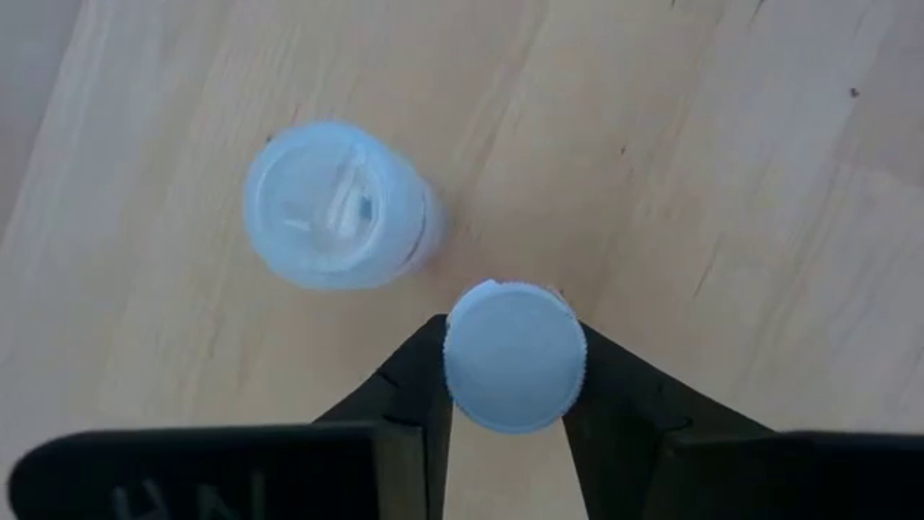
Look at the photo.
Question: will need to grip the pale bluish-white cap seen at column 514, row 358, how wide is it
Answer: About 2.6 cm.

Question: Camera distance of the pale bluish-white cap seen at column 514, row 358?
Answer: About 8.5 cm.

